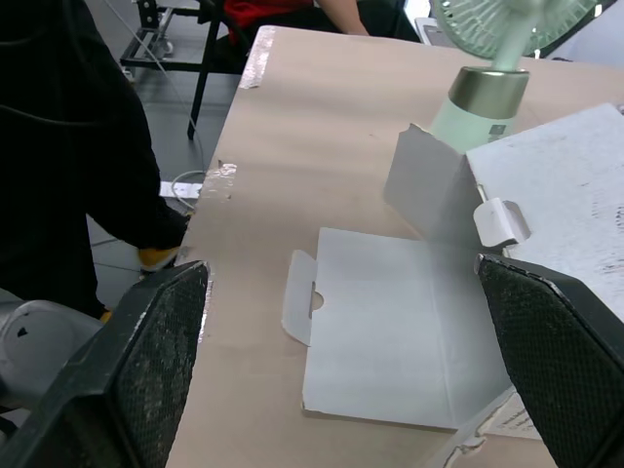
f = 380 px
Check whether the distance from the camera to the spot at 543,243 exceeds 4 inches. Yes
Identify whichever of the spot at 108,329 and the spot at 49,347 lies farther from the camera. It would be the spot at 49,347.
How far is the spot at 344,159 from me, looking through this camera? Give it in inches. 14.6 inches.
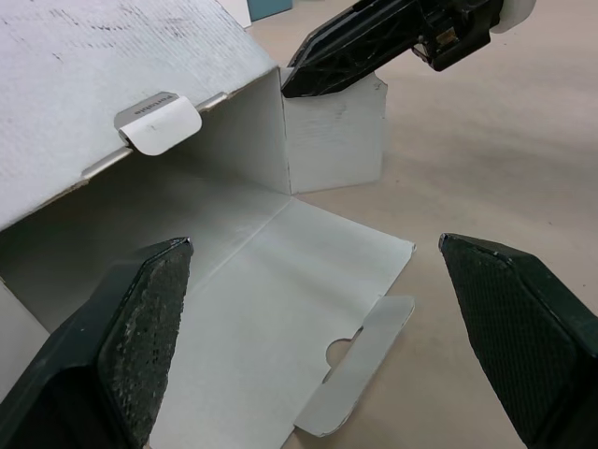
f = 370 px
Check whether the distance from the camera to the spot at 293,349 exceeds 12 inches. No
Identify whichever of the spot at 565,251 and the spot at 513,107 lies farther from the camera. It would be the spot at 513,107.
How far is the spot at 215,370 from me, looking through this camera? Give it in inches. 5.8 inches.
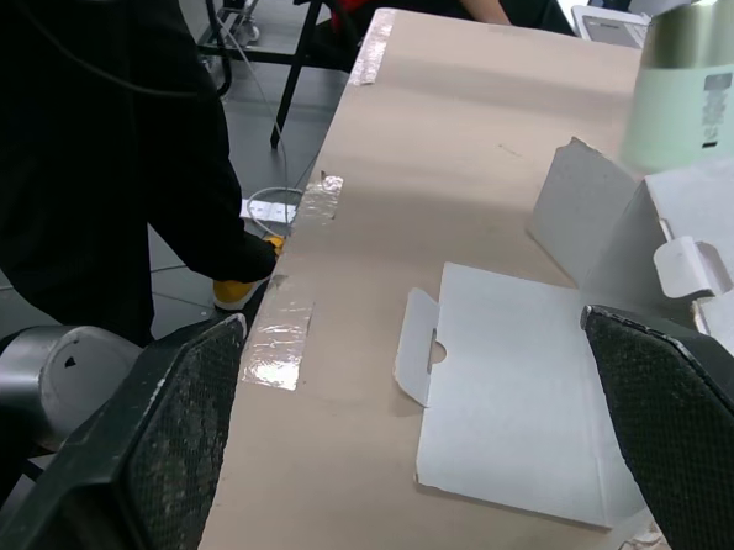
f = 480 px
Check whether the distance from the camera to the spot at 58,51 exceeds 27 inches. No
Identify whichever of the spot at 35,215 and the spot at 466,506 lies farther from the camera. It would be the spot at 35,215.
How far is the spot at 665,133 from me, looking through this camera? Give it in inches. 12.5 inches.
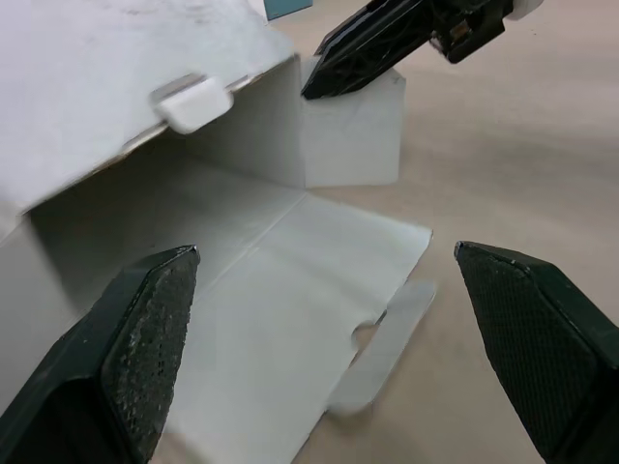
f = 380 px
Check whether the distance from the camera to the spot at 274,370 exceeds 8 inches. No
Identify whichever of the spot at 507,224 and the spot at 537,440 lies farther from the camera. It would be the spot at 507,224.
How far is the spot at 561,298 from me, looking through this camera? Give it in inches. 2.6 inches.
